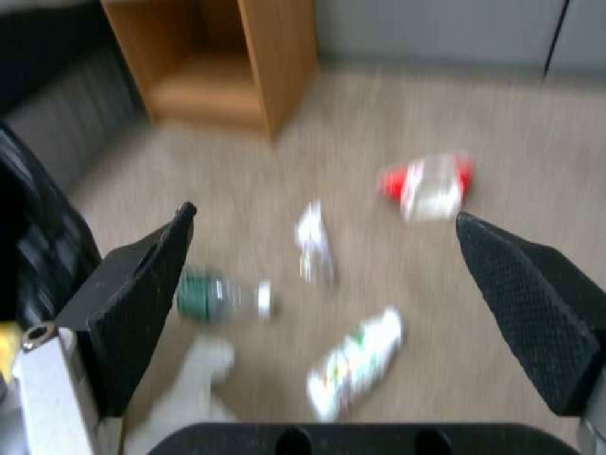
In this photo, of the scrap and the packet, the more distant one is the scrap.
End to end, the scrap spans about 0.146 metres.
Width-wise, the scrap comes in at 0.057 metres.
